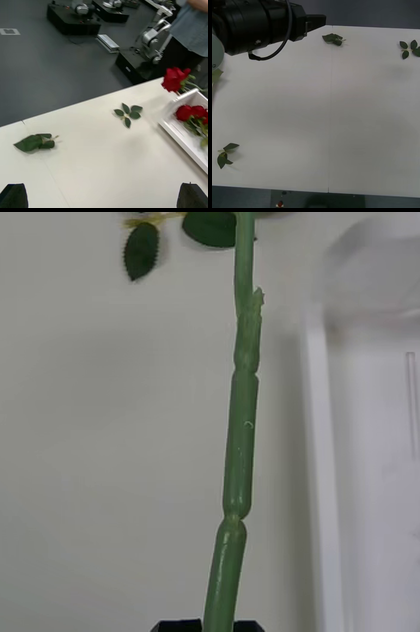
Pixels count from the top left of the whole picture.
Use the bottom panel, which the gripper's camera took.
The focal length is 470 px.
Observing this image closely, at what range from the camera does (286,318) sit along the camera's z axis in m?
0.348

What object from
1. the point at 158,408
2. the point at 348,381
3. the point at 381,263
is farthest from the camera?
the point at 158,408

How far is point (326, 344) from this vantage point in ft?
1.088

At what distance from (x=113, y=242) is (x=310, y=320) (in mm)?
176

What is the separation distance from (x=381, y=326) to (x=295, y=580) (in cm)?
19.4

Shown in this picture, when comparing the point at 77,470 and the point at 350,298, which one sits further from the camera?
the point at 77,470

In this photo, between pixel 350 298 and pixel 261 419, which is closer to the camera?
pixel 350 298

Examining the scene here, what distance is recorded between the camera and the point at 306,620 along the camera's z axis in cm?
35.4

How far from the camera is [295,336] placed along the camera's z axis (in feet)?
1.141

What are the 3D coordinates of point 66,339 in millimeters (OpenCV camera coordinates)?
(-118, -68, 381)

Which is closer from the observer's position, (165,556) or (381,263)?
(381,263)

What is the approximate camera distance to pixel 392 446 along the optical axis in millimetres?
327

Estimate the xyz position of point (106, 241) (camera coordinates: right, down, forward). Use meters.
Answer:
(-0.084, -0.146, 0.372)

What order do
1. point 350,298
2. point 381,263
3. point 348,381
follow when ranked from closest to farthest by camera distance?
point 381,263 → point 350,298 → point 348,381

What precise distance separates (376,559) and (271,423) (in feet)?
0.391

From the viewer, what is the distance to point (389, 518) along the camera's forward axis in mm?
329

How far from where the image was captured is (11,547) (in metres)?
0.396

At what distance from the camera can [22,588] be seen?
1.298ft

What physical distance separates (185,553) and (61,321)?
21.2 cm

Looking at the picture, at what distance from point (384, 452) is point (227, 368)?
12.8 cm

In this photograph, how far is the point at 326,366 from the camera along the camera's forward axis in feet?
1.008

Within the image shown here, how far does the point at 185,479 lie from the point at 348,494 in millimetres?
120

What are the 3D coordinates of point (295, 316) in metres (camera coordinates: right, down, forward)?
(0.063, -0.078, 0.347)
